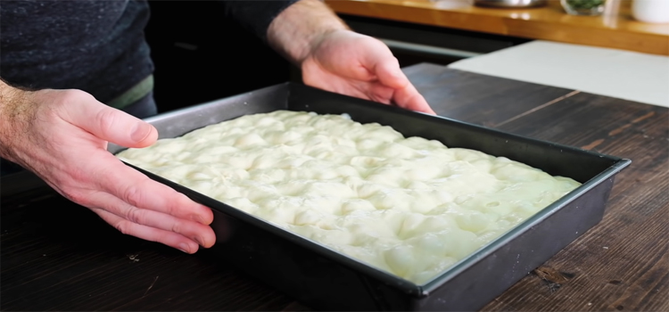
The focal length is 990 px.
[request] Find the distance between the point at (70, 245) and the camera. Tell me briefly.
[reply] The point at (70, 245) lies at roughly 77.6 cm from the camera.
[request] Find the distance between the focaccia dough and the camera. Tell me briefly.
[reply] The focaccia dough lies at roughly 81.2 cm from the camera.
[request] Find the distance between the point at (102, 34) and the camera. Tell me briefly.
[reply] The point at (102, 34) lies at roughly 114.3 cm from the camera.
[request] Find the distance between the point at (294, 45) and the camera. Tell me briefly.
[reply] The point at (294, 45) lies at roughly 116.6 cm from the camera.
[request] Find the distance between the point at (648, 193) and the camera. Tell me briefly.
[reply] The point at (648, 193) lies at roughly 85.7 cm from the camera.
